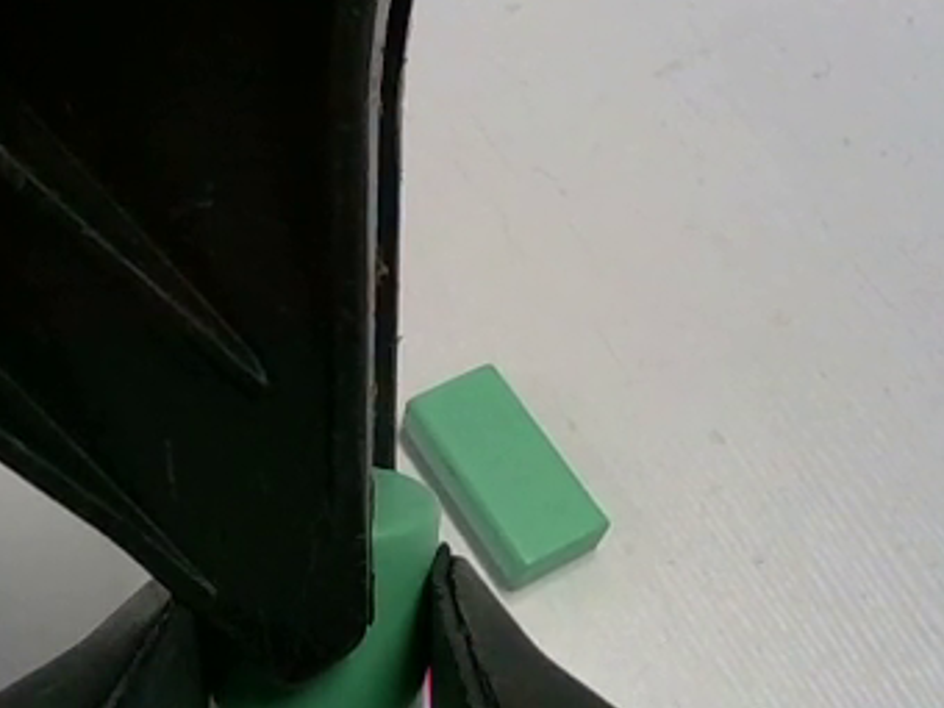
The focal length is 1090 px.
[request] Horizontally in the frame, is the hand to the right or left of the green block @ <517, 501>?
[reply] left
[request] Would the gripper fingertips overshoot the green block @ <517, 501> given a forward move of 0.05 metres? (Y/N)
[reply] N
